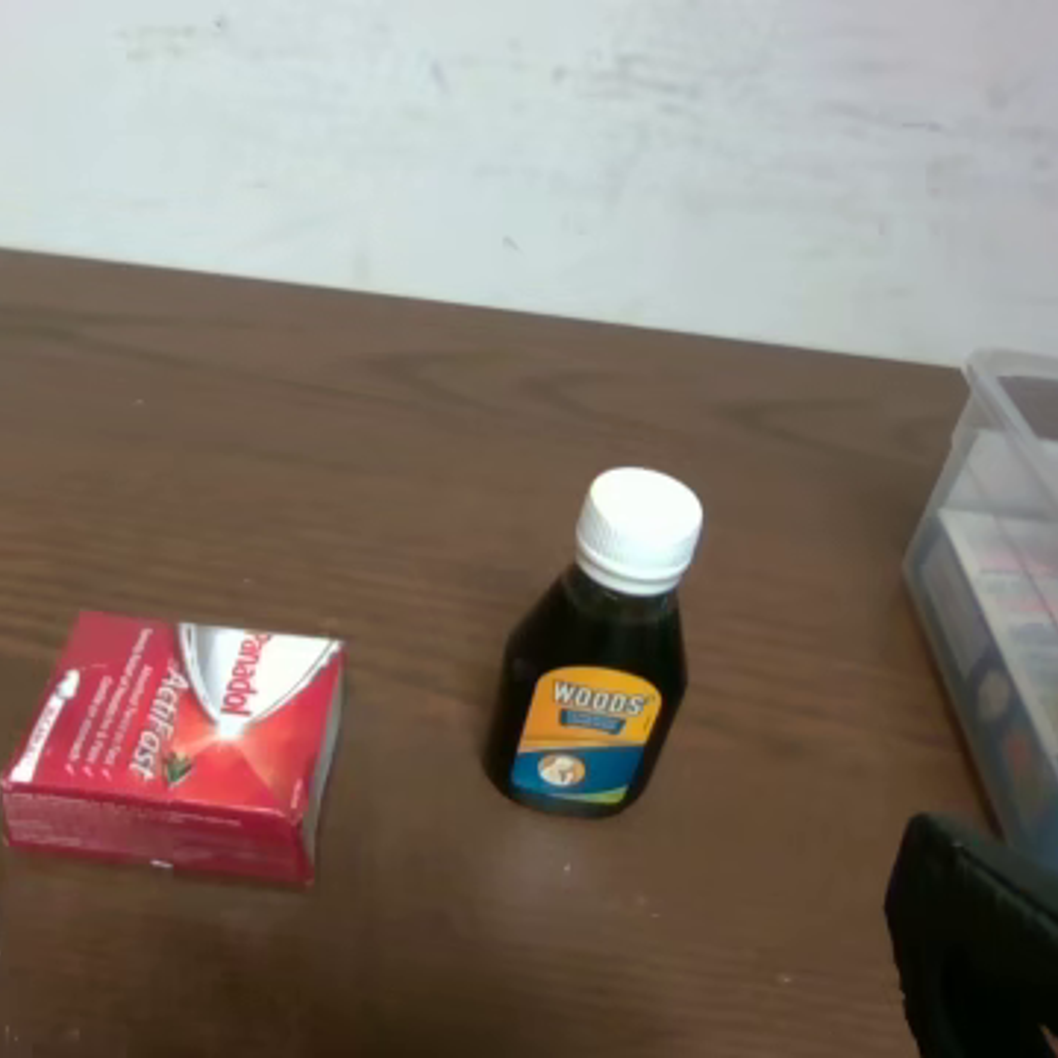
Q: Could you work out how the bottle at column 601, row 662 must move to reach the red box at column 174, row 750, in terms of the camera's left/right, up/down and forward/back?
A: left: 4.6 inches, down: 1.0 inches, forward: 0.2 inches
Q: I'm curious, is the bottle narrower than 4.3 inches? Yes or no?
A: yes
